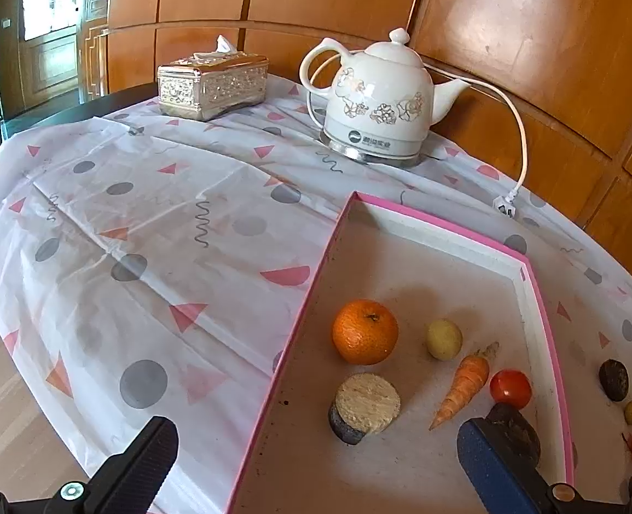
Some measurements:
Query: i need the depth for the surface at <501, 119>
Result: around 44.6 cm
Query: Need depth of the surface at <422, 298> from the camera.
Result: around 25.3 cm
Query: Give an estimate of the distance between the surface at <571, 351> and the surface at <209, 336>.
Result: around 32.4 cm
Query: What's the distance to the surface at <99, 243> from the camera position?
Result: around 24.6 cm
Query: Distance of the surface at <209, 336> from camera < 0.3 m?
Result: yes
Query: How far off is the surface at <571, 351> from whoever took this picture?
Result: around 25.0 cm
